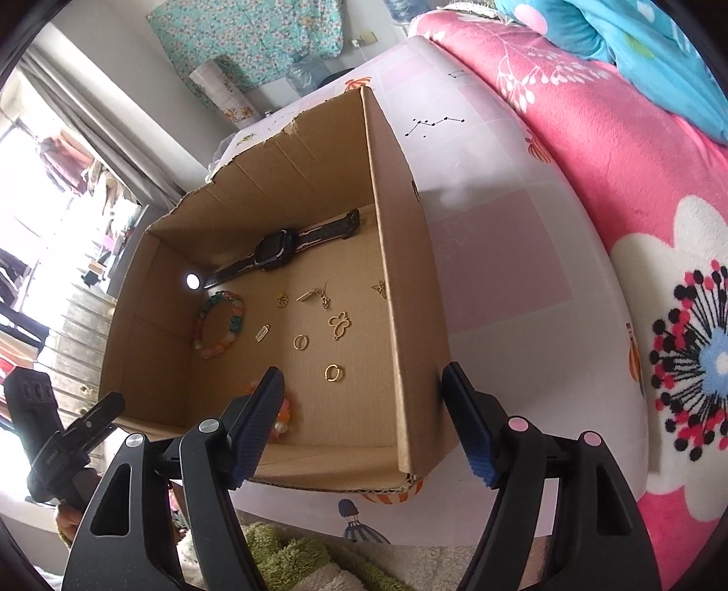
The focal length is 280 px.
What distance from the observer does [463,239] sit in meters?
0.196

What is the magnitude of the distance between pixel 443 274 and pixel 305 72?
1.764 meters

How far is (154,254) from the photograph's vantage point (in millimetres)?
259

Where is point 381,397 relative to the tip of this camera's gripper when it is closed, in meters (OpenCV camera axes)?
(0.012, 0.028, 0.048)

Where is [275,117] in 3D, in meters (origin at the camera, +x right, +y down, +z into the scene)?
(-0.200, -0.429, 0.532)

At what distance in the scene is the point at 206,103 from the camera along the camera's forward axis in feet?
4.541

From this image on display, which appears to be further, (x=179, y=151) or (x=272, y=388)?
(x=179, y=151)

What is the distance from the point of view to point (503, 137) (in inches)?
8.09

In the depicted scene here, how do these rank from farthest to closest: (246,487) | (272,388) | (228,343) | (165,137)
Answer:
(165,137) → (228,343) → (246,487) → (272,388)

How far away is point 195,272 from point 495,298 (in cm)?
33.8

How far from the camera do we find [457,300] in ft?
0.593

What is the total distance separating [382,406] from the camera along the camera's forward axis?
175 millimetres

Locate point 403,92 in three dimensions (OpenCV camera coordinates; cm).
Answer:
(6.2, -30.5, 32.4)

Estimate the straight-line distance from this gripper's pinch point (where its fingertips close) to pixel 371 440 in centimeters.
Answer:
6.8

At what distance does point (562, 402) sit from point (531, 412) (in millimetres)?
20

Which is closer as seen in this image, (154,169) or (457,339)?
(457,339)

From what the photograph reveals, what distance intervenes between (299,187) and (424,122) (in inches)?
6.72

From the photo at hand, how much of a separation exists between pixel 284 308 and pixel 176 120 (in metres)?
1.810

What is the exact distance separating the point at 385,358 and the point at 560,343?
0.117 metres

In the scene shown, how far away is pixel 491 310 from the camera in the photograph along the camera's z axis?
168 millimetres

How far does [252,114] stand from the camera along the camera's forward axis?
1483 millimetres

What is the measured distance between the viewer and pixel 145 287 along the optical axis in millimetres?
245

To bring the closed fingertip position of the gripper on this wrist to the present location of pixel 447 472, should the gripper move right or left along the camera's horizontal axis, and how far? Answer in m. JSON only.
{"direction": "right", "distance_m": 0.050}

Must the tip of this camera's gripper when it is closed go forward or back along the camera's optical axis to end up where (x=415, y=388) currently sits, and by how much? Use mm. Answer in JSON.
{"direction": "back", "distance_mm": 46}

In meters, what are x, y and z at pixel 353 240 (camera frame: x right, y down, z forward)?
(-0.007, -0.053, 0.242)

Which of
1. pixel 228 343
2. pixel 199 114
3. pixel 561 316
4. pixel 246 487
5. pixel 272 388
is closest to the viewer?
pixel 272 388
